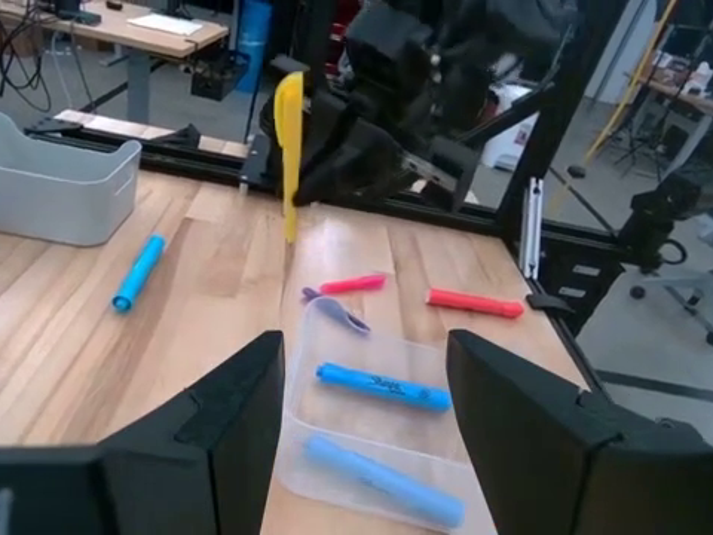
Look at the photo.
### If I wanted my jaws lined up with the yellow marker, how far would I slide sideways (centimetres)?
3.5 cm left

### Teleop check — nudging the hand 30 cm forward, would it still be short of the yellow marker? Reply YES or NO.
NO

